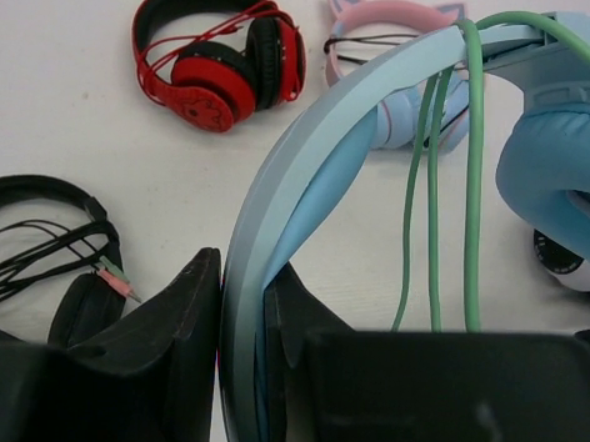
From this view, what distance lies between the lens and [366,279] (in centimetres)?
47.9

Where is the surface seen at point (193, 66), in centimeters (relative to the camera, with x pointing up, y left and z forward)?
(13.8, 9.1, 42.7)

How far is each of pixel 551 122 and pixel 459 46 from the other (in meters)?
0.057

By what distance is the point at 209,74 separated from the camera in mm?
426

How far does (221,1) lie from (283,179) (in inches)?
18.66

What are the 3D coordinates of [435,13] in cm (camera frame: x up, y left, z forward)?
(24.2, -16.3, 56.9)

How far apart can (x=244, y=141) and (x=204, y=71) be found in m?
0.094

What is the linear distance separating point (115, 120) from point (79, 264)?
15.3 cm

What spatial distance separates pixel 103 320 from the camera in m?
0.360

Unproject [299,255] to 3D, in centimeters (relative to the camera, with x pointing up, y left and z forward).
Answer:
(-3.3, -0.4, 47.3)

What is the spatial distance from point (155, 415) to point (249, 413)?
6.1 cm

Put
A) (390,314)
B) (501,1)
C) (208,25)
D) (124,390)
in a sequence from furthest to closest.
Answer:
(501,1), (208,25), (390,314), (124,390)

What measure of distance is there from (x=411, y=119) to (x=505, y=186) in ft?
0.947

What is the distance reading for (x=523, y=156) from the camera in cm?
17.5

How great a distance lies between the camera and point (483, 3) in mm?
631

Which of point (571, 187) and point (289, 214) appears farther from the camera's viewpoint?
point (571, 187)

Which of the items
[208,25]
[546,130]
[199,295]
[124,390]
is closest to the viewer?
[124,390]

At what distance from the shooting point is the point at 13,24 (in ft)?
1.604

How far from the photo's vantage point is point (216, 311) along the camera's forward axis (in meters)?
0.125

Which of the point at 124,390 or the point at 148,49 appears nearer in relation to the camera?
the point at 124,390

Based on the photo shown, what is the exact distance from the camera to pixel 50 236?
42.6cm

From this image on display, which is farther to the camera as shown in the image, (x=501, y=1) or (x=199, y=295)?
(x=501, y=1)

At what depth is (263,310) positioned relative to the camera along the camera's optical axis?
0.110m
